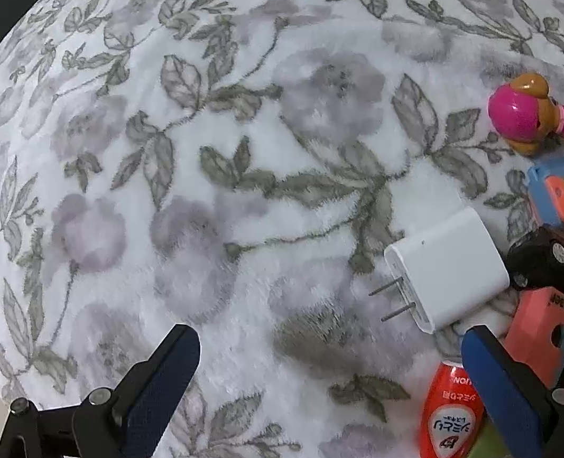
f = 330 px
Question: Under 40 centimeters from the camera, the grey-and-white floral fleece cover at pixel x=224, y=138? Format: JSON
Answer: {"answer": true}

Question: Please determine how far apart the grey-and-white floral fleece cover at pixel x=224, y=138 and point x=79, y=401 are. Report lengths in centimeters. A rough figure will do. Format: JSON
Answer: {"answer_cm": 18}

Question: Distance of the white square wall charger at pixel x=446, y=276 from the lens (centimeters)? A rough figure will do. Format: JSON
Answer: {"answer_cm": 12}

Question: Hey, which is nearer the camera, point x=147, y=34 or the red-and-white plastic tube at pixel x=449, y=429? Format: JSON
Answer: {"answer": "red-and-white plastic tube at pixel x=449, y=429"}

